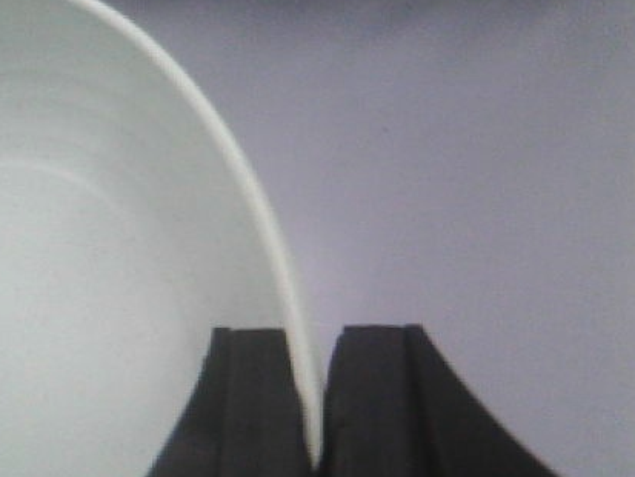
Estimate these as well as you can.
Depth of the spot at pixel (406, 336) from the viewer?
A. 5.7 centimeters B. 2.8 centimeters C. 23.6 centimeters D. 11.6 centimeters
D.
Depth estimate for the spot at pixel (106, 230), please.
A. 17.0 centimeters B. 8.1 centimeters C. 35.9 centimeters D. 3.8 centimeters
A.
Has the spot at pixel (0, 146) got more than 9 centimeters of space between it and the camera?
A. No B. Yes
B.
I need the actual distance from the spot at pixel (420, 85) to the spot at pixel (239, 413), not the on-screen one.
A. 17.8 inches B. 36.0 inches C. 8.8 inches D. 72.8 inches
D.
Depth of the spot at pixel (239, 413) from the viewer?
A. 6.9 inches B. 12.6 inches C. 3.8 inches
C.
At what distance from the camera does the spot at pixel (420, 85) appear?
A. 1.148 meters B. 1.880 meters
B.
